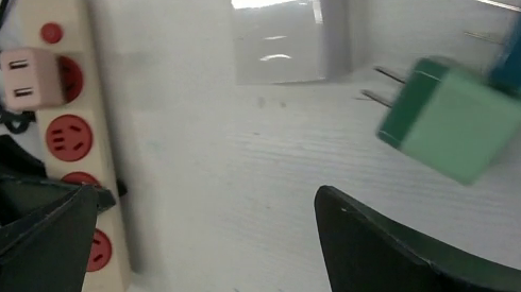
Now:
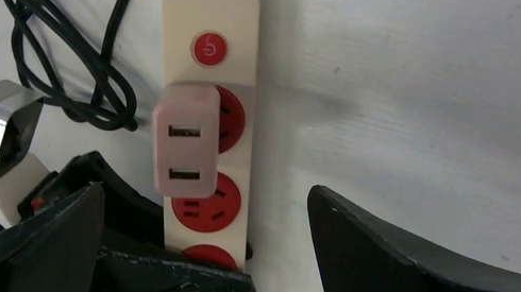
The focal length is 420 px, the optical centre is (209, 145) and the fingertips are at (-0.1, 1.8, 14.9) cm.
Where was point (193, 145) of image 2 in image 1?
[25, 73]
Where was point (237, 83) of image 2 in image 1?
[72, 51]
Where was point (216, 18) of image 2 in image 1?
[52, 13]
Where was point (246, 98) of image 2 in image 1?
[80, 60]
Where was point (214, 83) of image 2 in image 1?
[56, 53]
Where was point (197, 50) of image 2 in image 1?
[43, 35]
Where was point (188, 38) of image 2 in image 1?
[39, 30]
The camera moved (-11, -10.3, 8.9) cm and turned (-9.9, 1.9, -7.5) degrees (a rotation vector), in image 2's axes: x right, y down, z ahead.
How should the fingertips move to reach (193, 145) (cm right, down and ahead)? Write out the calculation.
Match in image 1: (25, 73)
Lens distortion: small
Without the rotation = (25, 73) rotated by (9.9, -1.9, 7.5) degrees = (15, -33)
Parallax in x = 15 - 193 = -178 px
Pixels from centre = 15 - 209 = -194 px
Depth = (focal length * move right - pixels from centre * move ahead) / parallax = (420 * (-11) - (-194) * 8.9) / (-178) = (-4620 - (-1726.6)) / (-178) = -2893.4 / (-178) = 16.3 cm
Right of the camera = (x - centre x) * depth / focal length = (193 - 209) * 16.3 / 420 = -0.6 cm
Down from the camera = (y - centre y) * depth / focal length = (145 - 145) * 16.3 / 420 = 0.0 cm
From the fingertips = (right, down, depth) - fingertips = (-0.6, 0.0, 16.3) - (-0.1, 1.8, 14.9) = (-0.5, -1.8, 1.4) cm
Between the fingers? no
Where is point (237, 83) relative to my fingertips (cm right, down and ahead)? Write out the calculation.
Match in image 1: (72, 51)
Lens distortion: small
Without the rotation = (72, 51) rotated by (9.9, -1.9, 7.5) degrees = (67, -50)
Parallax in x = 67 - 237 = -170 px
Pixels from centre = 67 - 209 = -142 px
Depth = (focal length * move right - pixels from centre * move ahead) / parallax = (420 * (-11) - (-142) * 8.9) / (-170) = (-4620 - (-1263.8)) / (-170) = -3356.2 / (-170) = 19.7 cm
Right of the camera = (x - centre x) * depth / focal length = (237 - 209) * 19.7 / 420 = 1.3 cm
Down from the camera = (y - centre y) * depth / focal length = (83 - 145) * 19.7 / 420 = -2.9 cm
From the fingertips = (right, down, depth) - fingertips = (1.3, -2.9, 19.7) - (-0.1, 1.8, 14.9) = (1.4, -4.7, 4.8) cm
Between the fingers? no
